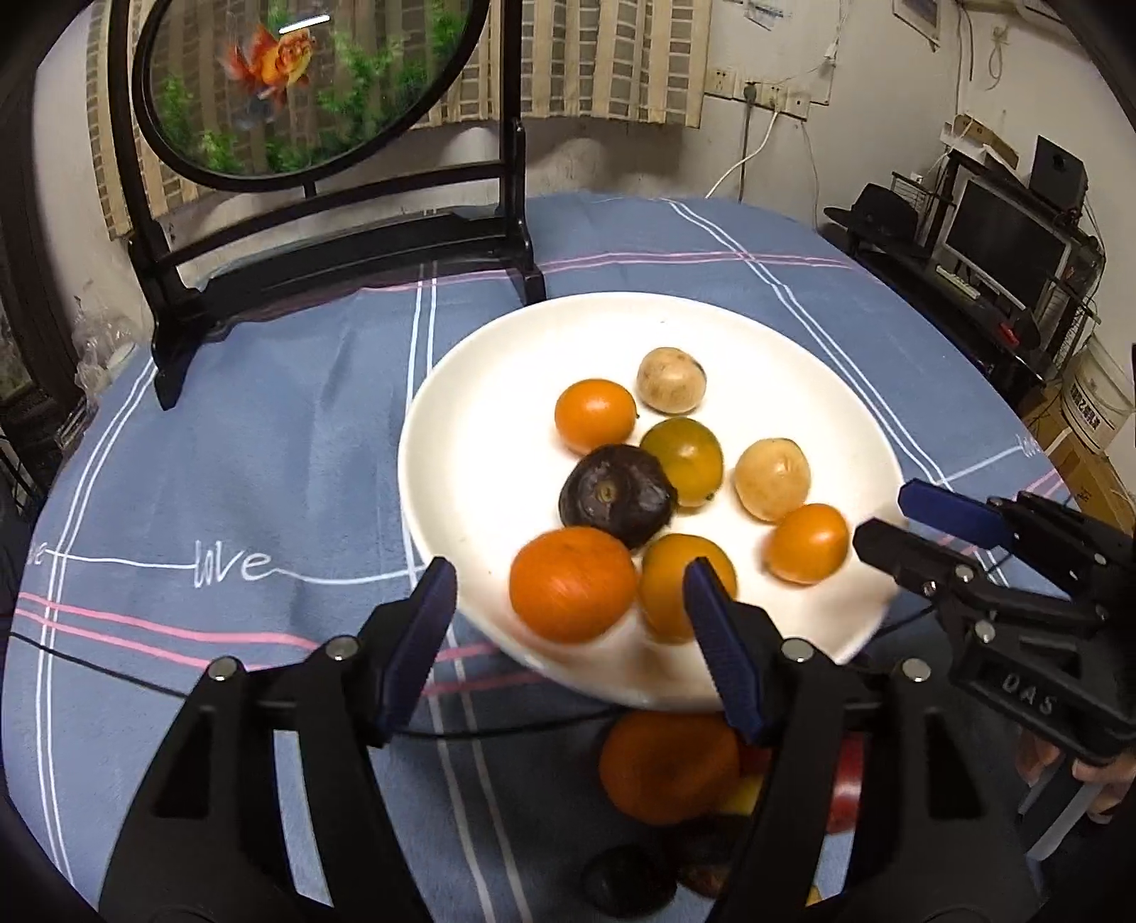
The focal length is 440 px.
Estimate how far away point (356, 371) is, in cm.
26.5
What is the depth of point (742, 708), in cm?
6.8
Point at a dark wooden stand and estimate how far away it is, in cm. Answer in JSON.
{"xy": [341, 234], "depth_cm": 31.2}
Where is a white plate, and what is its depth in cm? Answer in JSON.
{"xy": [454, 454], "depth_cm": 20.4}
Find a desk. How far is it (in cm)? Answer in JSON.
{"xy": [284, 440], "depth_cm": 22.2}
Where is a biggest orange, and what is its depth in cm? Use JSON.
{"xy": [571, 583], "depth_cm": 13.5}
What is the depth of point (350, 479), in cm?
20.7
